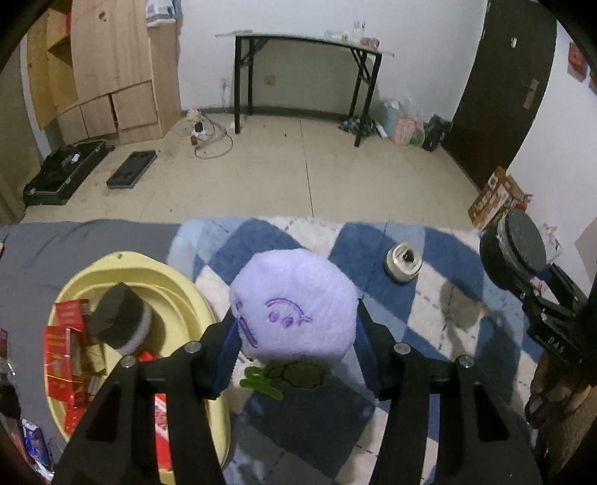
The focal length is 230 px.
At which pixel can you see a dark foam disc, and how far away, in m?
[121, 319], 0.157 m

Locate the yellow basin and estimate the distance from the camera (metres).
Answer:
[186, 294], 0.206 metres

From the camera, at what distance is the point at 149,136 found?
1.269m

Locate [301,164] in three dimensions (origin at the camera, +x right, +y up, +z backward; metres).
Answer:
(0.037, 0.462, -1.233)

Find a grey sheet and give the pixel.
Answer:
(75, 246)

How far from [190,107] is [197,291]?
1909 millimetres

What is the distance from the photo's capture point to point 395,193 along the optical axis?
1.205 m

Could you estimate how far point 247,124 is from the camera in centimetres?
149.0

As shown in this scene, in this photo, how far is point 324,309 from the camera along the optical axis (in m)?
0.096

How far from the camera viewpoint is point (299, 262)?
10.0 cm

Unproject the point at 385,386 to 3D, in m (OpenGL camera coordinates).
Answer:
(0.031, -0.047, -0.063)

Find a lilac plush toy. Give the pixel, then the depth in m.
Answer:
(293, 302), 0.097 m

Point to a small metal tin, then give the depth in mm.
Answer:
(403, 261), 259 mm

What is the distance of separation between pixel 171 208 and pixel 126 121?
975mm

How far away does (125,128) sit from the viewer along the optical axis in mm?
1148

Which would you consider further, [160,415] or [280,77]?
[280,77]

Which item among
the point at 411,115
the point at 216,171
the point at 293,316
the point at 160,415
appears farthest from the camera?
the point at 411,115

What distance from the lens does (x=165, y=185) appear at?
39.52 inches

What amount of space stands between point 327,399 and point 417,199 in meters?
1.300

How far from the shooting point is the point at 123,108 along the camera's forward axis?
1024 millimetres

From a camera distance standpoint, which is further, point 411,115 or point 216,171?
point 411,115

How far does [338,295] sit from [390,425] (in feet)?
0.199
